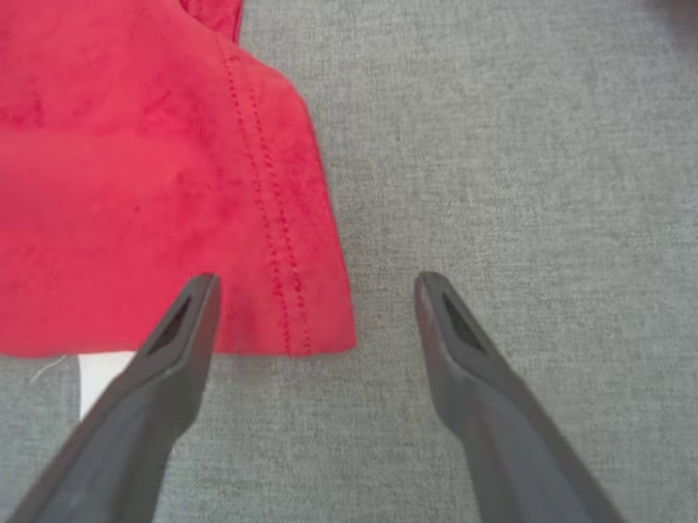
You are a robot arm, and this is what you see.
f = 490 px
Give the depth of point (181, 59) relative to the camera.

approximately 13.6 cm

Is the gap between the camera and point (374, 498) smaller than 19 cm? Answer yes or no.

yes

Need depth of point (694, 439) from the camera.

approximately 12.4 cm

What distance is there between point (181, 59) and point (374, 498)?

approximately 13.2 cm

